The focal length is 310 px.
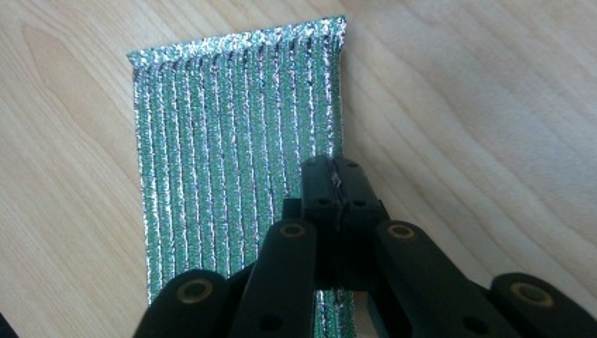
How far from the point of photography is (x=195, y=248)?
0.124 metres

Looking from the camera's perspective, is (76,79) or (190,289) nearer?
(190,289)

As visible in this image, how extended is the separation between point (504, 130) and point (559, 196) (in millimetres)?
30

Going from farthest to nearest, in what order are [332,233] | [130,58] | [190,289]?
[130,58]
[332,233]
[190,289]

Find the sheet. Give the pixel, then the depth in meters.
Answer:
[224,141], 0.116 meters

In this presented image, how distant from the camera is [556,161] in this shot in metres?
0.107

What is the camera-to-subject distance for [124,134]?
0.476 feet

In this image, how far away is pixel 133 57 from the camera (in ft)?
0.434

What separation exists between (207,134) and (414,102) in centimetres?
8.0

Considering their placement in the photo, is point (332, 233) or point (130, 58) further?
point (130, 58)

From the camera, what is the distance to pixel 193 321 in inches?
1.99

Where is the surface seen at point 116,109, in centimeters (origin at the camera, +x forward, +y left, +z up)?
(14.5, 8.7, 2.8)

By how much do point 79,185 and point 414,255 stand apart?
161 millimetres

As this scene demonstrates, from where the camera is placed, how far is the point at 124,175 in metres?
0.146

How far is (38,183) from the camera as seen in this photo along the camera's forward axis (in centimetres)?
15.8

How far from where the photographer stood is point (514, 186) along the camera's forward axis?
4.35 inches

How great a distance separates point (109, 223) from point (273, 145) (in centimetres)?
10.0

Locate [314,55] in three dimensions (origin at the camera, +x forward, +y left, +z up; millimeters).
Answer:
(101, -6, 37)
